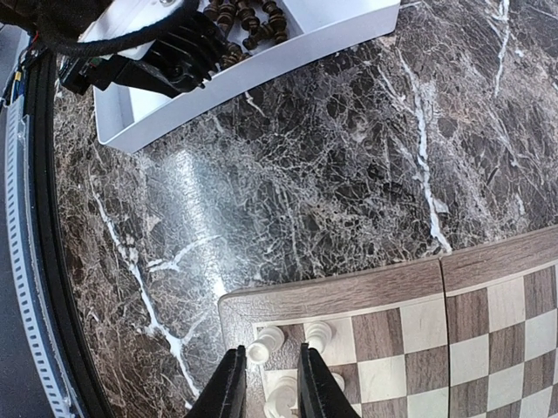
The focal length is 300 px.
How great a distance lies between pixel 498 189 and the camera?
0.172 meters

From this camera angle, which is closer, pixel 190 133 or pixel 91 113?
pixel 190 133

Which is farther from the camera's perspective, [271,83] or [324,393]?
[271,83]

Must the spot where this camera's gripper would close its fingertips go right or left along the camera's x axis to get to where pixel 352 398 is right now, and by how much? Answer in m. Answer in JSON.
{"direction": "right", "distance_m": 0.052}

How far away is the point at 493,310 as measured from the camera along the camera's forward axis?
14.4 cm

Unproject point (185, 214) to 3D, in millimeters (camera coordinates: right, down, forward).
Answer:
(-67, 4, 228)

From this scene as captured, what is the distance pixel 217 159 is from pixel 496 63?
0.248 m

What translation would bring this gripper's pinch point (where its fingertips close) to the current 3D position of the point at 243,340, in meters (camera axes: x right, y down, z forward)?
(-0.018, 0.033, 0.087)

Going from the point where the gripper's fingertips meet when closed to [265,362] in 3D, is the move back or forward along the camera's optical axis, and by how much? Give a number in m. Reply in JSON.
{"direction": "forward", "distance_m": 0.082}

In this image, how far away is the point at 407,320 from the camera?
15.7 centimetres

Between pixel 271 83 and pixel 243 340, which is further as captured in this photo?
pixel 271 83

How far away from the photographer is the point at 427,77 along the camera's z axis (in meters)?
0.193

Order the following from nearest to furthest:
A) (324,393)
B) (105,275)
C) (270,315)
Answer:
1. (324,393)
2. (270,315)
3. (105,275)

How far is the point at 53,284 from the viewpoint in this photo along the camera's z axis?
26.1 centimetres

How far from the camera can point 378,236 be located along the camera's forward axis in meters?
0.192

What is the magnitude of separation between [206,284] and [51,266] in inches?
7.77

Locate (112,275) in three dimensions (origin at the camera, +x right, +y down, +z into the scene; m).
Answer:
(-0.144, 0.060, 0.241)

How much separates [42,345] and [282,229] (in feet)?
1.053

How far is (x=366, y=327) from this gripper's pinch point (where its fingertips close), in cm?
9.2

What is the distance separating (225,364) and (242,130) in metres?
0.179

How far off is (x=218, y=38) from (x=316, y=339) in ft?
0.556

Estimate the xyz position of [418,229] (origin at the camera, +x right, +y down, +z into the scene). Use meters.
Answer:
(0.099, 0.013, 0.185)

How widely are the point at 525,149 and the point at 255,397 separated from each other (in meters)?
0.268

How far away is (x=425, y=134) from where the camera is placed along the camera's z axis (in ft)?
0.623

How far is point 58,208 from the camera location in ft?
0.884

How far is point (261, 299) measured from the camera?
0.181 meters

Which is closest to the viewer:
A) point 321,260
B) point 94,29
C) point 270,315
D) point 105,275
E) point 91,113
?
point 94,29
